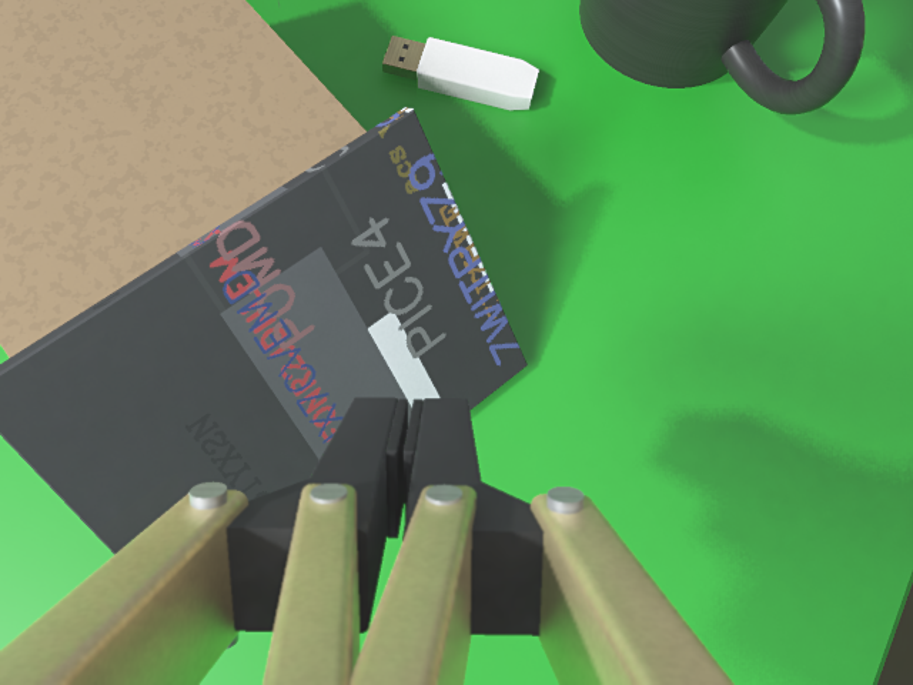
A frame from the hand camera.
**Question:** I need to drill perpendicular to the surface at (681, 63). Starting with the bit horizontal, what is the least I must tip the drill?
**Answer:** 8 deg.

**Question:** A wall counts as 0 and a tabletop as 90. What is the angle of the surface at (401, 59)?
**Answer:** 89 deg.

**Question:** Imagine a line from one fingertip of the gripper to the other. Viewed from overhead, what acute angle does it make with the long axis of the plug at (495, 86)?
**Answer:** 13 deg.

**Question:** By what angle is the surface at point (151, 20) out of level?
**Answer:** 0 deg.

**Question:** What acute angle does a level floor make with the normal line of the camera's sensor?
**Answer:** 68 deg.

